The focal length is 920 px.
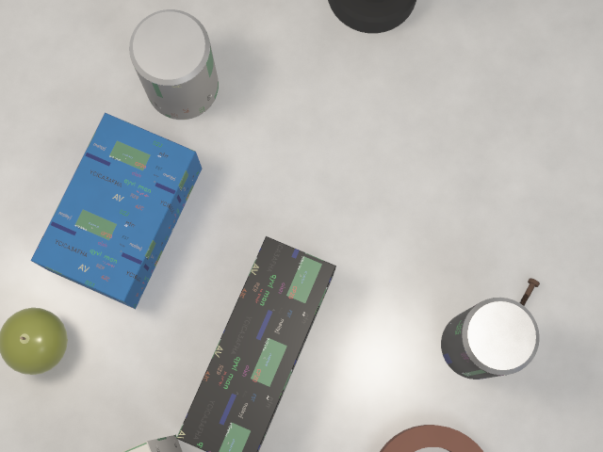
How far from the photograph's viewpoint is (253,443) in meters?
0.812

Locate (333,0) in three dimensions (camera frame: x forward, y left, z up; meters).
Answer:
(0.940, -0.032, 0.230)

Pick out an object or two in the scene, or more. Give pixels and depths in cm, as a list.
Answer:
- can [490, 339]: 78.1 cm

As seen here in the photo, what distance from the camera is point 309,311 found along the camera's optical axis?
83.5 cm

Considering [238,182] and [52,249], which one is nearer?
[52,249]

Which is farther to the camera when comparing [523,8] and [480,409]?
[523,8]

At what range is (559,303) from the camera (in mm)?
910

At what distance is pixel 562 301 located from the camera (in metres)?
0.911

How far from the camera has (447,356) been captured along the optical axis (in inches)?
34.43

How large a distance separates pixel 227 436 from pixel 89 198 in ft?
0.831

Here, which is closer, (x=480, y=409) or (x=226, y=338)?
(x=226, y=338)

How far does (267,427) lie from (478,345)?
0.198 metres

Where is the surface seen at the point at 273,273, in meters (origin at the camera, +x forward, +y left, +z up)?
(0.841, 0.025, -0.043)

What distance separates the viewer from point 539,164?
938 millimetres

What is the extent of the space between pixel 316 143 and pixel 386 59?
117mm

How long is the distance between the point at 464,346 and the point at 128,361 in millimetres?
326

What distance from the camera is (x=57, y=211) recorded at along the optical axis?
85.7 centimetres

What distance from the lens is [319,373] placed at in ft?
2.935
